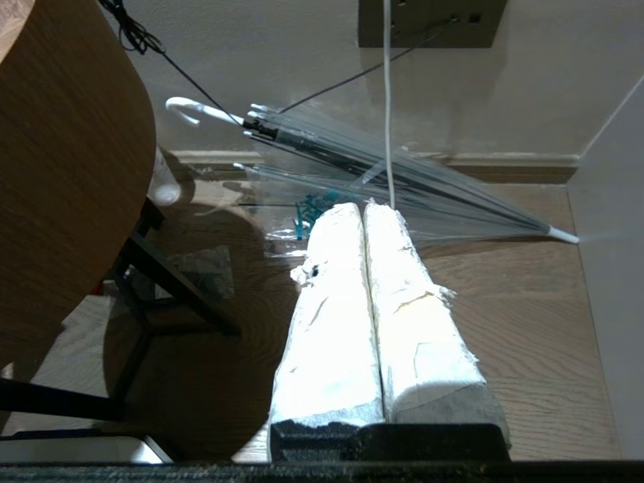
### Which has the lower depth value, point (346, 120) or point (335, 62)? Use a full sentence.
Of point (346, 120) and point (335, 62), the lower depth value goes to point (335, 62).

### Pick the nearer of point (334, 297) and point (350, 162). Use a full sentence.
Of point (334, 297) and point (350, 162), the shallower in depth is point (334, 297).

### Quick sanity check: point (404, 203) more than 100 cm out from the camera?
No.

